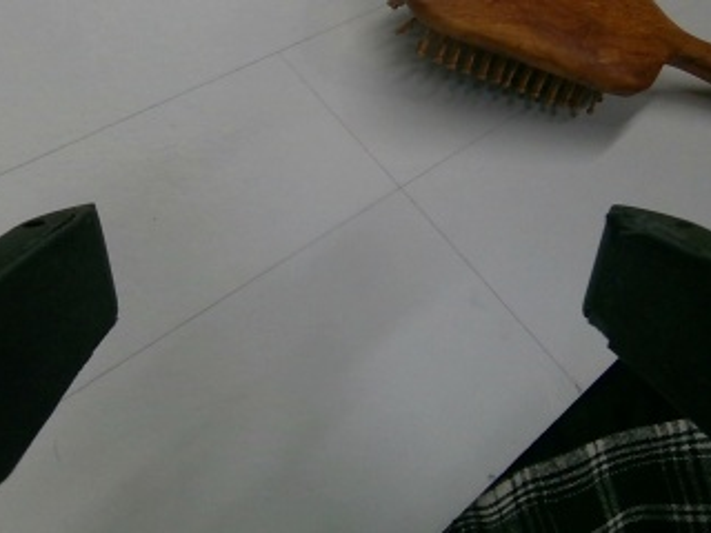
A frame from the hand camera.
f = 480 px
Quick one: depth of the bristles at pixel (x=501, y=69)? Don't use digits.

Twenty-two centimetres

What's the depth to point (x=638, y=254)? Don't use digits.

Eight centimetres

Depth estimate for point (x=67, y=312), please. Don't use digits.

Eight centimetres

Who's closer to the camera, point (x=367, y=192) or point (x=263, y=380)?

Point (x=263, y=380)

Between point (x=552, y=192) and point (x=638, y=254), how far is it? Don't use digits.

Sixteen centimetres

What's the depth of point (x=589, y=220) in this frame? Don't use digits.

Twenty-three centimetres

Camera distance of point (x=552, y=192)? Don't use digits.

Twenty-three centimetres

